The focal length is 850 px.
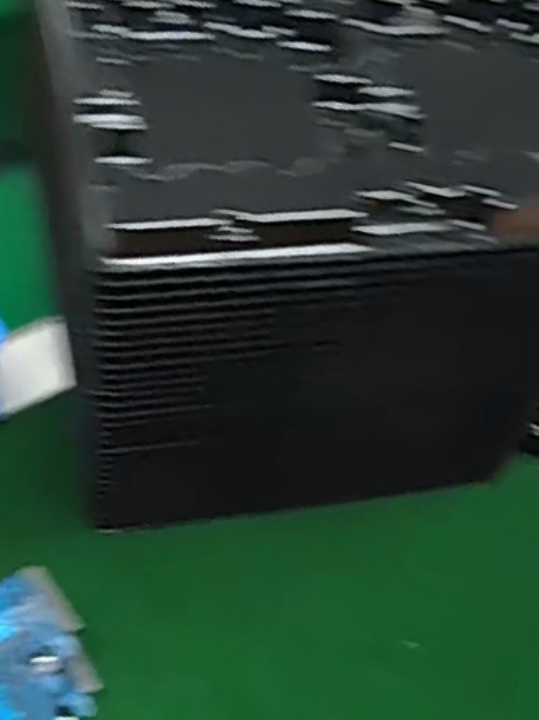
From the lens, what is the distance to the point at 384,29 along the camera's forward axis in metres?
0.376

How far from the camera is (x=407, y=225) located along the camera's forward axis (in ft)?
0.978

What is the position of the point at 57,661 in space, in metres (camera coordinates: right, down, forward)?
(-0.076, 0.108, 0.288)

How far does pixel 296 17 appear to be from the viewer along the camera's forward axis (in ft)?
1.186

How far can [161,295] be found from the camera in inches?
11.03

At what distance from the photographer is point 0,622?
29.2 centimetres

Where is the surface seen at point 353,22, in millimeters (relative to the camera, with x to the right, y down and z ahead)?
(31, -131, 368)

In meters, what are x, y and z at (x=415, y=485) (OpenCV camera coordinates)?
(0.069, 0.062, 0.417)

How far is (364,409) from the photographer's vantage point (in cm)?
36.0

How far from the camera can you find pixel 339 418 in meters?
0.357

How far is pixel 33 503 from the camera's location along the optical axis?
0.380 metres

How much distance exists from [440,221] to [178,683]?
0.658 feet

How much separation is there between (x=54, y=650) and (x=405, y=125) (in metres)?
0.226

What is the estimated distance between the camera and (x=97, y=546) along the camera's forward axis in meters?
0.368

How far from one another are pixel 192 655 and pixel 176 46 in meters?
0.246

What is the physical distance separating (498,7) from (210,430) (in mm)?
210
